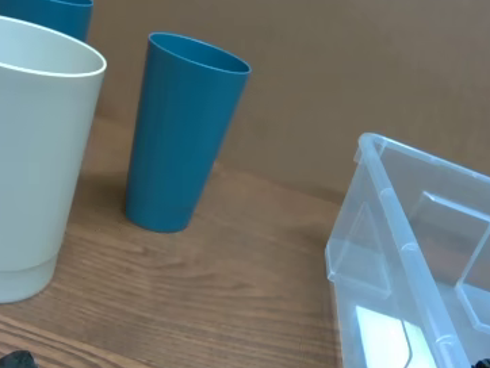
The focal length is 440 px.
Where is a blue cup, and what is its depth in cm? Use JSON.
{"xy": [194, 81], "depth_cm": 34.0}
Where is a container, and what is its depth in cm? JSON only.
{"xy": [477, 271], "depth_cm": 51.3}
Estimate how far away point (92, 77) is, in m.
0.234
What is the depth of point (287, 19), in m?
0.523
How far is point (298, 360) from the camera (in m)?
0.340
